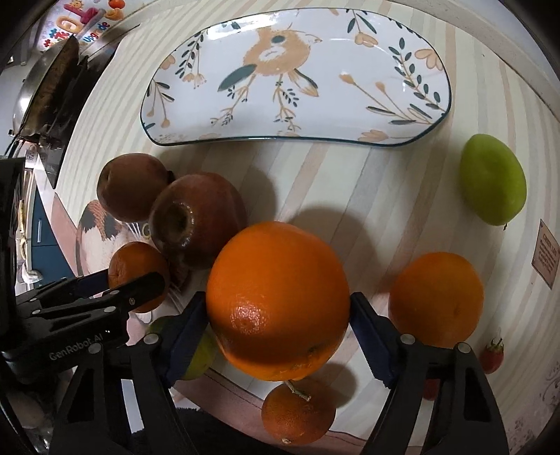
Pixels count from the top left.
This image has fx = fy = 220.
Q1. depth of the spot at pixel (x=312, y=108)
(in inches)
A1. approx. 5 in

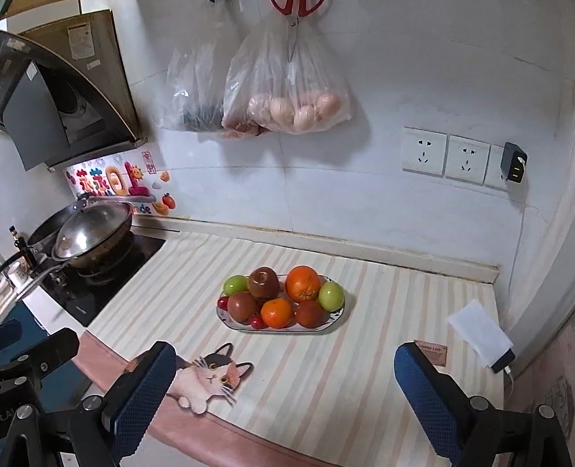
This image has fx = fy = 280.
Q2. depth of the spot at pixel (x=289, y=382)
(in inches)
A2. approx. 18 in

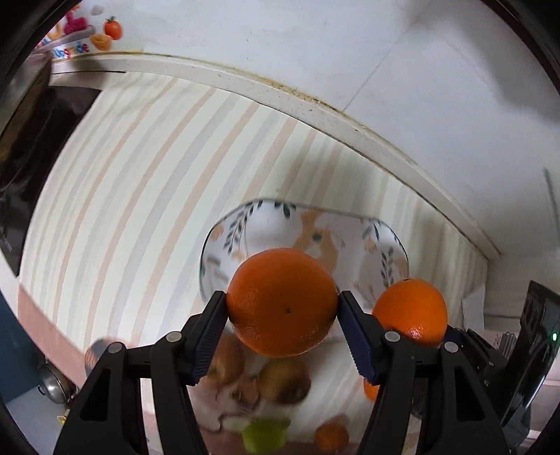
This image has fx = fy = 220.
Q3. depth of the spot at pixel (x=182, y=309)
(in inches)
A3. approx. 9 in

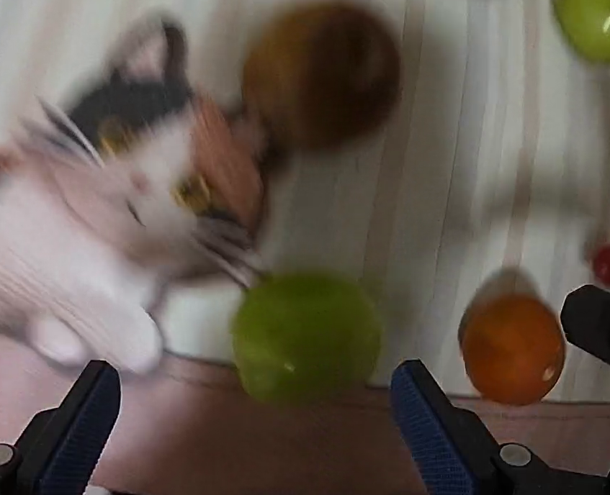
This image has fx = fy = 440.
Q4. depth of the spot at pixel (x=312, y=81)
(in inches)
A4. approx. 6 in

